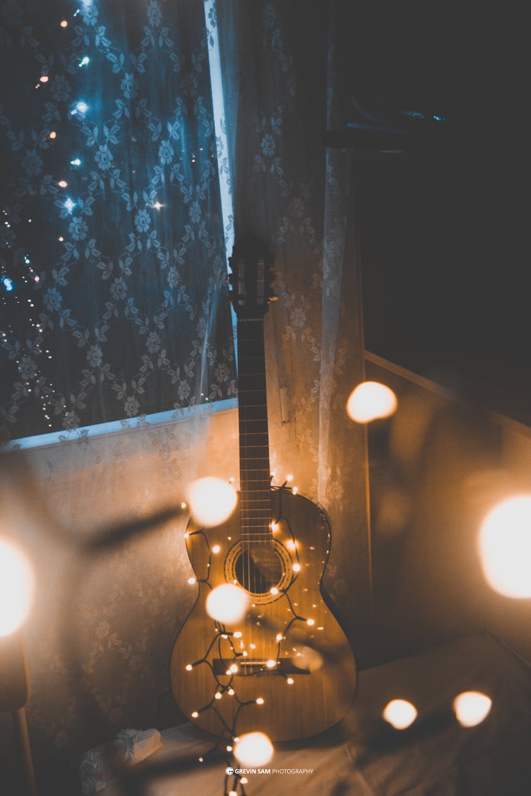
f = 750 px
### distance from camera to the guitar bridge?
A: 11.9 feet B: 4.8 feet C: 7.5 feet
B

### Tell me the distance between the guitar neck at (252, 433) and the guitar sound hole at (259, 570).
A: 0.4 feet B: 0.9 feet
B

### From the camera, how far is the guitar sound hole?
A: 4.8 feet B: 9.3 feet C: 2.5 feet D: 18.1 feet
A

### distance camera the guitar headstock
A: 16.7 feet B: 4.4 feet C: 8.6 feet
B

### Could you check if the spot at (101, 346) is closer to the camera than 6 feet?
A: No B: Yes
B

